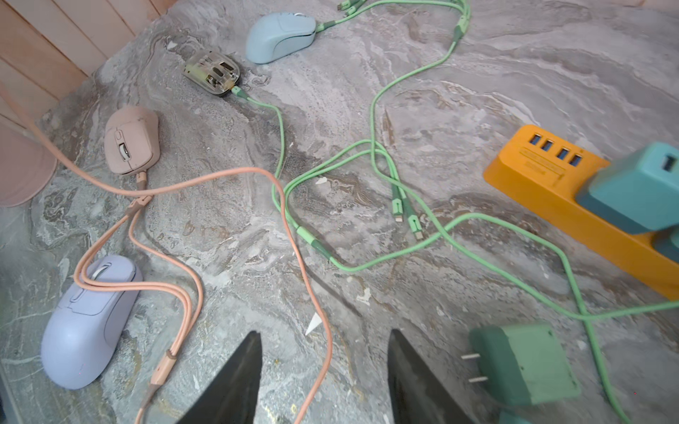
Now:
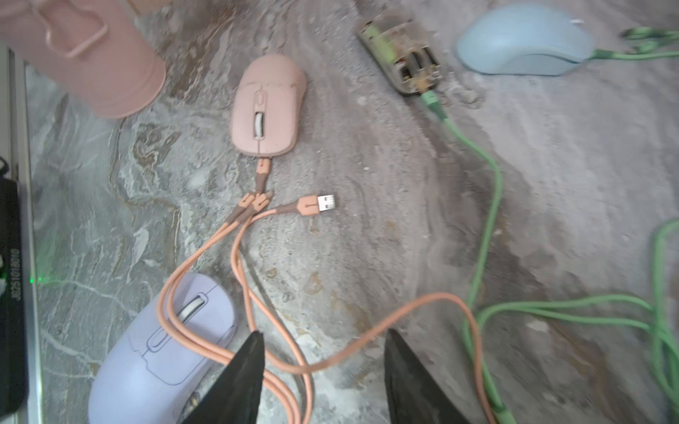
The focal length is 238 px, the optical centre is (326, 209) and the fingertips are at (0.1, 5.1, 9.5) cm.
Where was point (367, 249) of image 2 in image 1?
[218, 192]
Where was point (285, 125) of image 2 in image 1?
[143, 144]
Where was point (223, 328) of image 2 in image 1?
[125, 274]
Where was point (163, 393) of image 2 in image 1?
[89, 321]
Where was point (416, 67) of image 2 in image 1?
[219, 76]
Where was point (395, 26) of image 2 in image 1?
[201, 58]
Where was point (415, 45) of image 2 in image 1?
[214, 64]
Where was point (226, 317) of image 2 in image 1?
[127, 268]
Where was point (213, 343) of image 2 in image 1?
[118, 282]
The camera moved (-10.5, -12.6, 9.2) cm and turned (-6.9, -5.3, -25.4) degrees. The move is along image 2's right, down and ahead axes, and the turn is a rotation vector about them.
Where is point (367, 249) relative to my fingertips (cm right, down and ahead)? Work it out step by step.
Match in image 1: (218, 192)
Lens distortion: small
Corrected for the turn = (218, 192) rotated by (6.9, 5.3, 25.4) degrees = (264, 125)
Disparity in y = 125 - 249 = -124 px
Pixels from centre = 125 - 209 = -84 px
Depth = (focal length × move down - pixels from centre × move ahead) / disparity = (238 × (-12.6) - (-84) × 9.2) / (-124) = (-2998.8 - (-772.8)) / (-124) = -2226 / (-124) = 18.0 cm
Right of the camera ≈ 3.2 cm
Down from the camera ≈ 2.9 cm
From the fingertips = (right, down, depth) - fingertips = (3.2, 2.9, 18.0) - (0.1, 5.1, 9.5) = (3.1, -2.2, 8.5) cm
Between the fingers? no
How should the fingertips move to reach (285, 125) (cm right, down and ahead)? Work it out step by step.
Match in image 1: (143, 144)
Lens distortion: small
Corrected for the turn = (143, 144) rotated by (6.9, 5.3, 25.4) degrees = (216, 49)
Disparity in y = 49 - 125 = -76 px
Pixels from centre = 49 - 209 = -160 px
Depth = (focal length × move down - pixels from centre × move ahead) / disparity = (238 × (-12.6) - (-160) × 9.2) / (-76) = (-2998.8 - (-1472)) / (-76) = -1526.8 / (-76) = 20.1 cm
Right of the camera ≈ -3.4 cm
Down from the camera ≈ -6.6 cm
From the fingertips = (right, down, depth) - fingertips = (-3.4, -6.6, 20.1) - (0.1, 5.1, 9.5) = (-3.5, -11.7, 10.6) cm
Between the fingers? no
